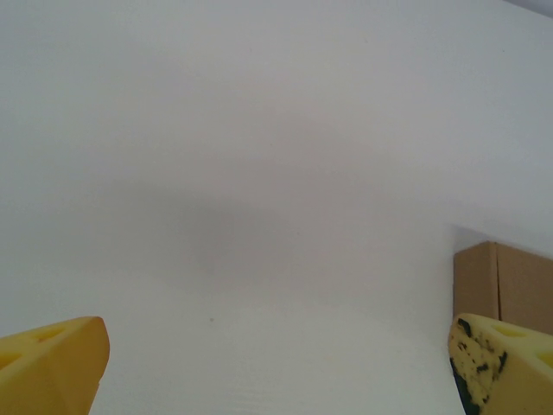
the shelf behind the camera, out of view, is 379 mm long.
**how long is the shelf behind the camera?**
the shelf is 379 mm long.

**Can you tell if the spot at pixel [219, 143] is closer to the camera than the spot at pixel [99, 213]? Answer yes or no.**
no

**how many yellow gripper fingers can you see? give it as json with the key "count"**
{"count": 2}

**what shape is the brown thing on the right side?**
it looks like a rectangular block with straight edges.

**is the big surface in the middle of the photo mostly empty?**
yes, mostly empty

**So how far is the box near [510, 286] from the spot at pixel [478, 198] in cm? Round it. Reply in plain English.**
Estimated: 11 centimetres.

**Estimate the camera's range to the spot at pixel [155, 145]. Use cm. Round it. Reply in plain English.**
Close to 27 centimetres.

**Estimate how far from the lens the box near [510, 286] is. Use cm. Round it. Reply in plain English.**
The box near [510, 286] sits about 24 centimetres away.

